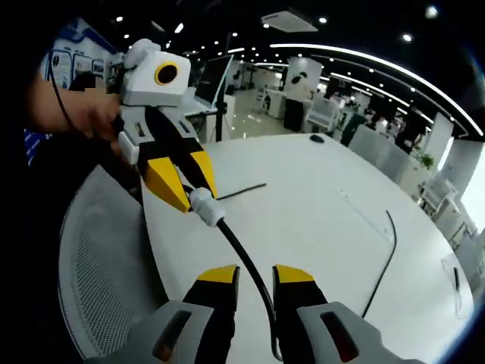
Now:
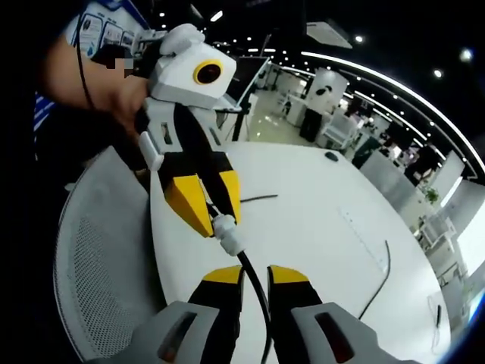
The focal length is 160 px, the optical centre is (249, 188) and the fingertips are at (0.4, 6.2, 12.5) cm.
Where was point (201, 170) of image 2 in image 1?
[174, 154]
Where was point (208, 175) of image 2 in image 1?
[181, 158]
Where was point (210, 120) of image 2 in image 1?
[178, 115]
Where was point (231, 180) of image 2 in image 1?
[202, 158]
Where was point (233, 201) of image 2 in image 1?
[207, 175]
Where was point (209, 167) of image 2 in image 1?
[182, 152]
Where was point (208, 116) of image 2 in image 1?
[176, 111]
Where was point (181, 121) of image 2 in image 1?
[152, 119]
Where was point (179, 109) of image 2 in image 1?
[149, 110]
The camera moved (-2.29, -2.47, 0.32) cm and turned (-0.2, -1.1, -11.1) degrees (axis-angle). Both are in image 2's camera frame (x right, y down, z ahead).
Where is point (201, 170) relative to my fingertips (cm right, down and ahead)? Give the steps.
Match in image 1: (174, 154)
Lens distortion: too large to triangulate
Estimated depth ≈ 14.3 cm
Right of the camera = (x - centre x) * depth / focal length = (201 - 249) * 14.3 / 160 = -4.3 cm
Down from the camera = (y - centre y) * depth / focal length = (170 - 188) * 14.3 / 160 = -1.6 cm
Offset = (right, down, depth) - fingertips = (-4.3, -1.6, 14.3) - (0.4, 6.2, 12.5) = (-4.7, -7.8, 1.8) cm
Would the fingertips close on that exact spot? no
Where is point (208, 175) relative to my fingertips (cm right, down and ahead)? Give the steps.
Match in image 1: (181, 158)
Lens distortion: too large to triangulate
Estimated depth ≈ 14.1 cm
Right of the camera = (x - centre x) * depth / focal length = (208 - 249) * 14.1 / 160 = -3.6 cm
Down from the camera = (y - centre y) * depth / focal length = (175 - 188) * 14.1 / 160 = -1.1 cm
Offset = (right, down, depth) - fingertips = (-3.6, -1.1, 14.1) - (0.4, 6.2, 12.5) = (-4.0, -7.3, 1.6) cm
Would the fingertips close on that exact spot? no
